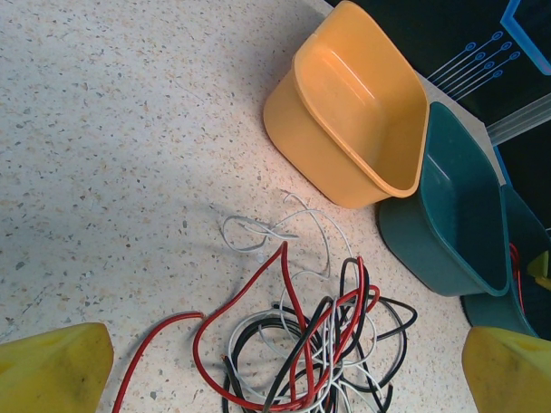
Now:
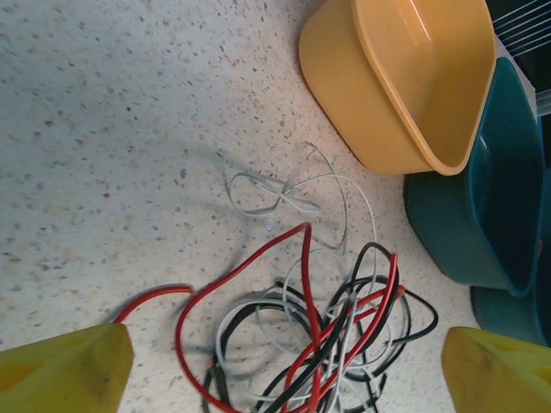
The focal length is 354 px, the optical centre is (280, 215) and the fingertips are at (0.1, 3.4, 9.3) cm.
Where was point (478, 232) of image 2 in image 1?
[443, 243]
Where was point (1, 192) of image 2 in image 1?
[53, 250]
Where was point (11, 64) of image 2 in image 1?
[54, 160]
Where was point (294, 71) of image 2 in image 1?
[263, 137]
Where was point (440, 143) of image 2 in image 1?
[394, 174]
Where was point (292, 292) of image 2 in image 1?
[287, 311]
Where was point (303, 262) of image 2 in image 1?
[284, 274]
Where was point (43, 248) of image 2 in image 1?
[85, 289]
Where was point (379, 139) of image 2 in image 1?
[339, 178]
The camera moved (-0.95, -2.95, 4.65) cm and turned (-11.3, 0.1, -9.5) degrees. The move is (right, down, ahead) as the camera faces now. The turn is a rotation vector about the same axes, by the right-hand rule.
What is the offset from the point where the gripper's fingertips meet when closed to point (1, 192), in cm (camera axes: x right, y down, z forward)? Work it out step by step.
Match in image 1: (53, 250)
Lens distortion: small
Without the rotation = (53, 250) rotated by (11.3, -0.1, 9.5) degrees = (53, 142)
Shift in x = 53 - 1 = 52 px
Pixels from centre = 53 - 280 = -227 px
Depth = (focal length · move right - pixels from centre · move ahead) / shift = (354 · (-0.95) - (-227) · 4.65) / 52 = (-336.3 - (-1055.55)) / 52 = 719.25 / 52 = 13.8 cm
Right of the camera = (x - centre x) · depth / focal length = (1 - 280) · 13.8 / 354 = -10.9 cm
Down from the camera = (y - centre y) · depth / focal length = (192 - 215) · 13.8 / 354 = -0.9 cm
From the fingertips = (right, down, depth) - fingertips = (-10.9, -0.9, 13.8) - (0.1, 3.4, 9.3) = (-11.0, -4.3, 4.5) cm
Would closing now pinch that exact spot? no
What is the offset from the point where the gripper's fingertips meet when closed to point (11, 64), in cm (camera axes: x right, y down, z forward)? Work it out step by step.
Match in image 1: (54, 160)
Lens distortion: small
Without the rotation = (54, 160) rotated by (11.3, -0.1, 9.5) degrees = (58, 45)
Shift in x = 58 - 11 = 47 px
Pixels from centre = 58 - 280 = -222 px
Depth = (focal length · move right - pixels from centre · move ahead) / shift = (354 · (-0.95) - (-222) · 4.65) / 47 = (-336.3 - (-1032.3)) / 47 = 696 / 47 = 14.8 cm
Right of the camera ≈ -11.4 cm
Down from the camera ≈ -6.4 cm
From the fingertips = (right, down, depth) - fingertips = (-11.4, -6.4, 14.8) - (0.1, 3.4, 9.3) = (-11.5, -9.8, 5.5) cm
Would closing now pinch that exact spot? no
